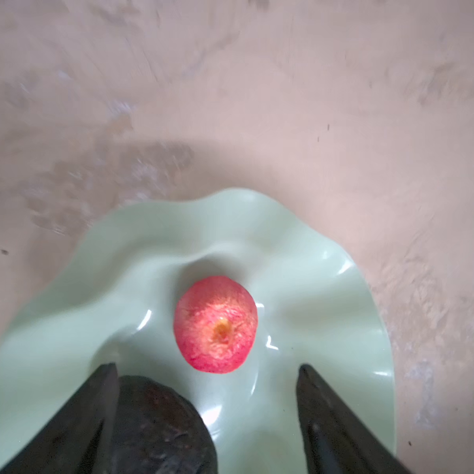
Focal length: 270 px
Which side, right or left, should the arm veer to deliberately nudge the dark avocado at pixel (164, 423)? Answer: left
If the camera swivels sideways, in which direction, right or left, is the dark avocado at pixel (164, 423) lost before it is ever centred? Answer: right
